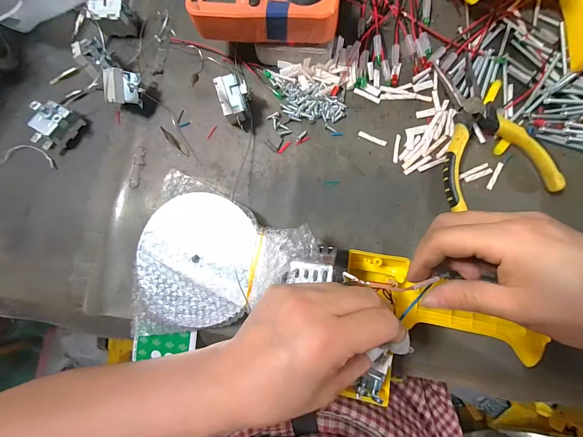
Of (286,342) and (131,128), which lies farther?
(131,128)

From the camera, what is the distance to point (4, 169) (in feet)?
0.947

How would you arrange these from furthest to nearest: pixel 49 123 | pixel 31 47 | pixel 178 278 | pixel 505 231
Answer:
1. pixel 31 47
2. pixel 49 123
3. pixel 178 278
4. pixel 505 231

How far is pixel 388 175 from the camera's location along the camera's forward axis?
0.890ft

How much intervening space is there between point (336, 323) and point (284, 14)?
0.780ft

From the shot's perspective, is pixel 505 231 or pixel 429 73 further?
pixel 429 73

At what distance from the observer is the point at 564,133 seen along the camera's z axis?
0.259 m

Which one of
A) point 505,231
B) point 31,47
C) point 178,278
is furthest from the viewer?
point 31,47

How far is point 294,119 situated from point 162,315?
0.223 metres

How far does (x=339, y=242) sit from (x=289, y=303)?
0.109m

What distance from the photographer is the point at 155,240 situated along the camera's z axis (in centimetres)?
26.2

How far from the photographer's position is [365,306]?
17.1 cm

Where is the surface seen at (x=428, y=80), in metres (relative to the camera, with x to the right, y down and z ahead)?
(0.135, -0.136, 0.278)

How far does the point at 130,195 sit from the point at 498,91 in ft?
1.234

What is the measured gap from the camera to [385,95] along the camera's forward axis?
0.916 feet

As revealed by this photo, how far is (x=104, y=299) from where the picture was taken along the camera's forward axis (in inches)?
10.52

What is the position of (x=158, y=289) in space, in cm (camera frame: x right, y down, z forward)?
(-12.1, 6.5, 25.6)

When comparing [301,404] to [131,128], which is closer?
[301,404]

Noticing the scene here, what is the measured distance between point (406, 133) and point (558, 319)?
18.8cm

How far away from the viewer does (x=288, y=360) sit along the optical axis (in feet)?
0.501

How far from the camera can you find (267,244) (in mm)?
241

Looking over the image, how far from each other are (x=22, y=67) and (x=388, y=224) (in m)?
0.438

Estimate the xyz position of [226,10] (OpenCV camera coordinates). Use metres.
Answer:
(-0.054, -0.171, 0.231)
